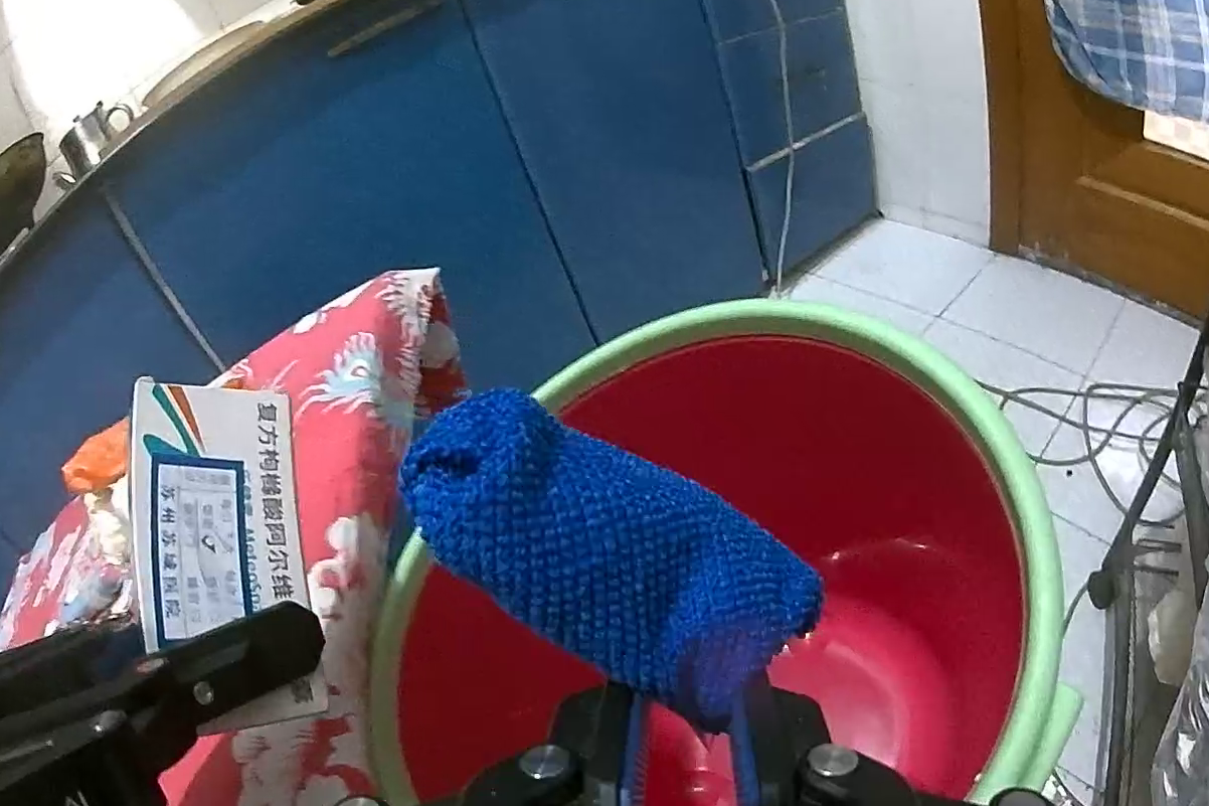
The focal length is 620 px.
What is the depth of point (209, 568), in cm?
11.9
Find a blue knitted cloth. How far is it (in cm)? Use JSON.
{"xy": [608, 569], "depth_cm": 8.9}
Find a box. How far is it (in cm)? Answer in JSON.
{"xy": [215, 522], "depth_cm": 12.3}
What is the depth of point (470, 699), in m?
0.248
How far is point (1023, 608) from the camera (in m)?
0.156
